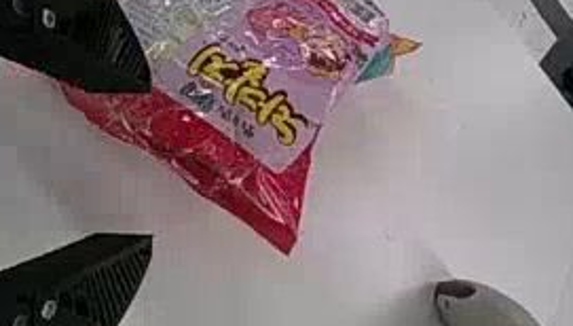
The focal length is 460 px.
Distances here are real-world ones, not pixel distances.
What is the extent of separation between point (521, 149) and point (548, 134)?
0.07 meters

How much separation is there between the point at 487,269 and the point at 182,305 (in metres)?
0.27

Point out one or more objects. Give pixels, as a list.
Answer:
- pink bag [261, 45]

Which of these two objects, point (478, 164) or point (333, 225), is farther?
point (478, 164)

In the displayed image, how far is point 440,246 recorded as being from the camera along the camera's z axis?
37.1 centimetres

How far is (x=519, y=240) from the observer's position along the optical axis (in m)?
0.43

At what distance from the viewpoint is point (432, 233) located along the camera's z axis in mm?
372

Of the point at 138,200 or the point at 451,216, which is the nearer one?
the point at 138,200

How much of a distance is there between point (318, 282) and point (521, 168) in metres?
0.29

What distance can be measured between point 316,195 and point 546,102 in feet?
1.23

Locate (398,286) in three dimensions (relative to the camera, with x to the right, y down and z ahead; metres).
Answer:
(0.083, 0.091, 0.335)

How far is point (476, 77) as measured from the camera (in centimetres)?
48.5

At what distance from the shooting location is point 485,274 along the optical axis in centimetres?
38.6

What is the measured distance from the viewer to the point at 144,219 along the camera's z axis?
0.26 m

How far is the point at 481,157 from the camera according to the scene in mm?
441

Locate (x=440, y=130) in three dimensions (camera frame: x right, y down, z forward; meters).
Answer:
(0.144, -0.031, 0.423)

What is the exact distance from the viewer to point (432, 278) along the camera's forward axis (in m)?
0.35

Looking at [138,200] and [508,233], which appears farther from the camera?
[508,233]
